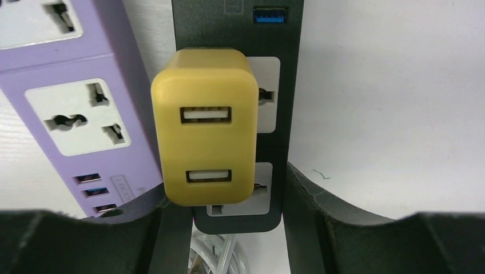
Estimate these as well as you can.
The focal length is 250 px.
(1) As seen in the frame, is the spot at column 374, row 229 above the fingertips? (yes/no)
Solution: No.
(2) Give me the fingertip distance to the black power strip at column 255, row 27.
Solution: About 8.2 cm.
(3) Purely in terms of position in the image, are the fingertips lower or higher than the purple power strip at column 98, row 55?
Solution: Lower.
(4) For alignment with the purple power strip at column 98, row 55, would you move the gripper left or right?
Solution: Left!
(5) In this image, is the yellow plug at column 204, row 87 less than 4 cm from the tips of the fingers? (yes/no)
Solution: No
